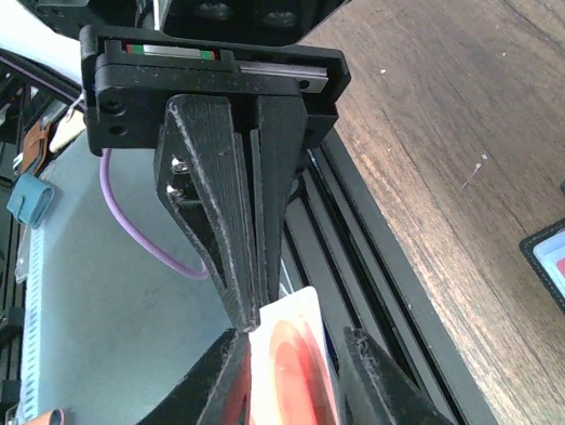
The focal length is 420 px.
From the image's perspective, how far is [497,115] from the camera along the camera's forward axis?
325 mm

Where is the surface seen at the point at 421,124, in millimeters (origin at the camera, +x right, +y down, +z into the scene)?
(121, -76, 362)

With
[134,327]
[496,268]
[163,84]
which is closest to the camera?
[163,84]

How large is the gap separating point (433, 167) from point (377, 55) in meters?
0.143

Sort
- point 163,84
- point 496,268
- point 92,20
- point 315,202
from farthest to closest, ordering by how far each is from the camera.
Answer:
point 315,202 > point 496,268 > point 92,20 > point 163,84

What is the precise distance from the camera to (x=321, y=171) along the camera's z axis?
0.410 meters

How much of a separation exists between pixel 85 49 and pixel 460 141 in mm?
290

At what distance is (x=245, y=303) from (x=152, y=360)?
1.206 feet

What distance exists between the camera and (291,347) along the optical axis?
0.111 m

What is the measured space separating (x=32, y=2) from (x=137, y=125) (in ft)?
0.488

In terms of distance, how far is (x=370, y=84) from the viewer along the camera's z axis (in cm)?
40.9

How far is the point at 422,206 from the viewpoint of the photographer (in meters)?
0.338

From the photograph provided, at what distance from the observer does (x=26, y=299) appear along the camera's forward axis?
2.199 ft

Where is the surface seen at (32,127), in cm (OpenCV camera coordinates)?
(-52.7, -18.0, 88.5)

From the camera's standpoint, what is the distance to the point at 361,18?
445mm

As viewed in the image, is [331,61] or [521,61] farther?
[521,61]

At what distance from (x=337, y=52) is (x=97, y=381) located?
486 mm

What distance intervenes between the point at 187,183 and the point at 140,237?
0.558 feet

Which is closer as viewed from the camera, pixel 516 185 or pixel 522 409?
pixel 522 409

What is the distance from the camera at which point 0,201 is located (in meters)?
2.492

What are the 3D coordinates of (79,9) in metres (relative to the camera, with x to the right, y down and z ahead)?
(-0.103, -0.103, 0.211)

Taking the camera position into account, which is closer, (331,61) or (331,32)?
(331,61)

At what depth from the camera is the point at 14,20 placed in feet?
1.118
